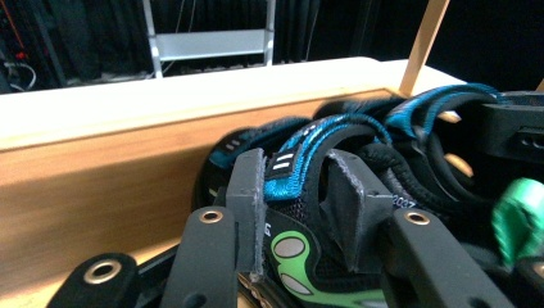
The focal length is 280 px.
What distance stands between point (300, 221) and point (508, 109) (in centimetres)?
8.7

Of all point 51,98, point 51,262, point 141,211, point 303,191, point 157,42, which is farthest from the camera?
point 157,42

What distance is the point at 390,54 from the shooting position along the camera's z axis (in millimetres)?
1395

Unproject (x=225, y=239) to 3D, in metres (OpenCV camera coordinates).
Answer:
(-0.010, 0.019, 0.061)

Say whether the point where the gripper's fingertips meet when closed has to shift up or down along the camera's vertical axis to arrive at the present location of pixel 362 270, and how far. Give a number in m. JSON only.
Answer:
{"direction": "down", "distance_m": 0.024}

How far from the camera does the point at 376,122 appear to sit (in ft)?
0.384

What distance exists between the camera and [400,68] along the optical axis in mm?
477

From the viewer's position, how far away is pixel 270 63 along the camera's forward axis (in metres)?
2.038

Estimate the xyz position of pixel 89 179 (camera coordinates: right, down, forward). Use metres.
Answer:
(-0.136, 0.018, 0.206)

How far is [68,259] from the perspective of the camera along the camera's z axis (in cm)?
15.4

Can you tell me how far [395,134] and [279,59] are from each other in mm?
2371

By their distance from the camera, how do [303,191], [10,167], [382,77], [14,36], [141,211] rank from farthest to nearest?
1. [14,36]
2. [382,77]
3. [10,167]
4. [141,211]
5. [303,191]

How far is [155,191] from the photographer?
200 mm

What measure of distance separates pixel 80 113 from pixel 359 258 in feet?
1.083

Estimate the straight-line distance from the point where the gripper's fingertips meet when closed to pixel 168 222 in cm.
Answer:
10.6

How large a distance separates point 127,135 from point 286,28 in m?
2.227

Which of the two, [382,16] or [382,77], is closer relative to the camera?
[382,77]

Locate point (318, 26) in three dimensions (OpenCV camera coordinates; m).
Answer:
(0.294, -0.804, 1.745)

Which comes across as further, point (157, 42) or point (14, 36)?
point (157, 42)

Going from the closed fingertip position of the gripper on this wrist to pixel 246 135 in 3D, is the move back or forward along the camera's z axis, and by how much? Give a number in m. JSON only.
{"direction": "forward", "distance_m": 0.041}

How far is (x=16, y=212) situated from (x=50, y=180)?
31 mm

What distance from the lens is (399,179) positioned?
0.109m

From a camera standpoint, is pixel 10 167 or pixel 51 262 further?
pixel 10 167

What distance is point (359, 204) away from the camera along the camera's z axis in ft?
0.238

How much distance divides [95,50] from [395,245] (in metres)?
2.251

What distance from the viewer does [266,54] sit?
78.53 inches

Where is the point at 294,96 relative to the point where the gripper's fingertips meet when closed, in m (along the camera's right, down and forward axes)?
(0.018, -0.077, 0.225)
